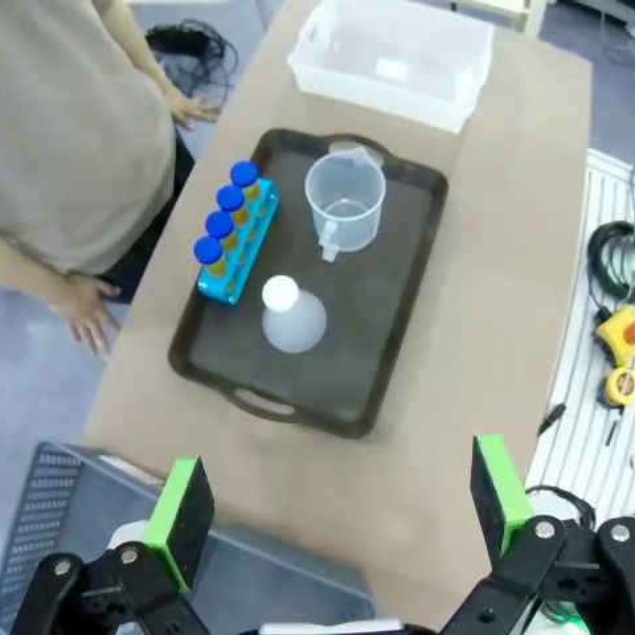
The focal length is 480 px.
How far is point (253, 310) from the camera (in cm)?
65.4
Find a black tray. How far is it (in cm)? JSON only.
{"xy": [328, 389], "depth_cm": 61.9}
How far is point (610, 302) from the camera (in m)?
0.73
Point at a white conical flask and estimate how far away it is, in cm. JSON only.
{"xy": [294, 314], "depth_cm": 54.0}
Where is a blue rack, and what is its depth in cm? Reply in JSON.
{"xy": [226, 290], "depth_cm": 61.1}
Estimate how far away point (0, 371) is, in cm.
171.3
